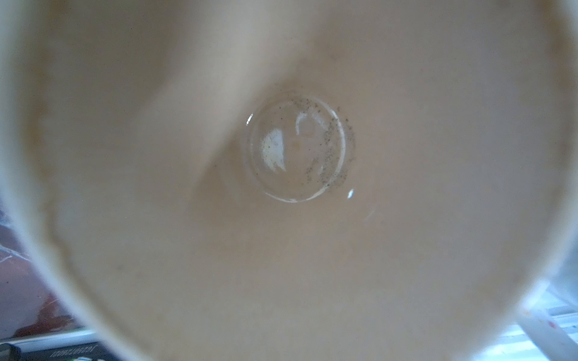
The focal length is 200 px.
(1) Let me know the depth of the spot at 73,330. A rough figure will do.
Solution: About 0.15 m.
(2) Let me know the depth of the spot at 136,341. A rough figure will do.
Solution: About 0.05 m.
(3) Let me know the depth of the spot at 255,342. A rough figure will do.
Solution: About 0.04 m.
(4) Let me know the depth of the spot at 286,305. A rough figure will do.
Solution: About 0.08 m.
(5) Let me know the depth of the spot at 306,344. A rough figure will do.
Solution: About 0.06 m.
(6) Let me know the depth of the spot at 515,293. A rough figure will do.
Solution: About 0.04 m.
